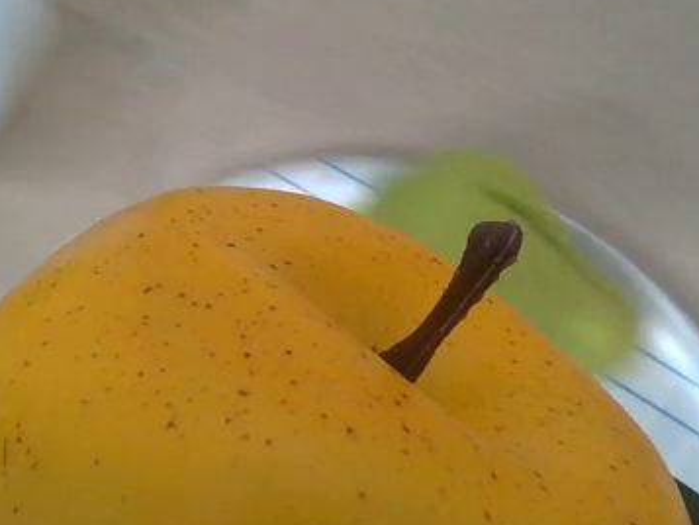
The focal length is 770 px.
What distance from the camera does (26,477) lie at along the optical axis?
0.06m

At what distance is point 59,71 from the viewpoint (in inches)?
11.54

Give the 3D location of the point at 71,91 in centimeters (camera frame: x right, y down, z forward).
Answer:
(-10.9, -6.7, 29.1)

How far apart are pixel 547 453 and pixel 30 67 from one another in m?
0.28

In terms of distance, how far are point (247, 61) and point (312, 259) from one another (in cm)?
20.7

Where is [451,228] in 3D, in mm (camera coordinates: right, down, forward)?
(25, -9, 196)

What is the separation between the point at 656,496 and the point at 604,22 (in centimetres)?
21.8

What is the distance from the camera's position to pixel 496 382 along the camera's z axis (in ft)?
0.29

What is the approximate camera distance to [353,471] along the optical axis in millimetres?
64

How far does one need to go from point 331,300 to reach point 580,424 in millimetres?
29

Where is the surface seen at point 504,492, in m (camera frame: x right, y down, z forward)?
(0.013, 0.020, 0.069)

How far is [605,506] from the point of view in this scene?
0.07 metres

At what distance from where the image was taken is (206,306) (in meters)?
0.07

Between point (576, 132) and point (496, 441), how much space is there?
204 mm

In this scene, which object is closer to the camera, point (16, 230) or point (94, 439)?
point (94, 439)

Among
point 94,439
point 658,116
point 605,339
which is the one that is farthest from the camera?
point 658,116

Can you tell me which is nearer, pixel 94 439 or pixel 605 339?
pixel 94 439

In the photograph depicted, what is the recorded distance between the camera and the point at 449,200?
7.88 inches

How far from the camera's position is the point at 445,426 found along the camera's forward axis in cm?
7.2

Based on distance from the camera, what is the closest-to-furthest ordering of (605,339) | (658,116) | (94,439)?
(94,439), (605,339), (658,116)

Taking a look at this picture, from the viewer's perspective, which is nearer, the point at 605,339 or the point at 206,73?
the point at 605,339

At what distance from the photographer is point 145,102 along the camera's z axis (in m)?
0.29
